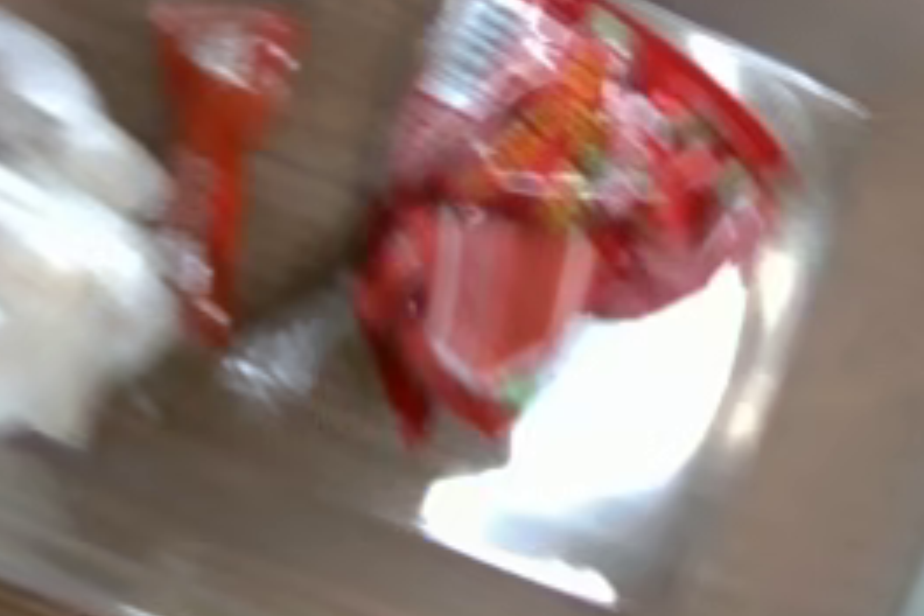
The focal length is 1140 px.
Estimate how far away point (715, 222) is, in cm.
29.7
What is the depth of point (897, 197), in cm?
31.6
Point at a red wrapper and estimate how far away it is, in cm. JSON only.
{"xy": [229, 43], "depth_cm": 28.9}
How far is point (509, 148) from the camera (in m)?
0.29
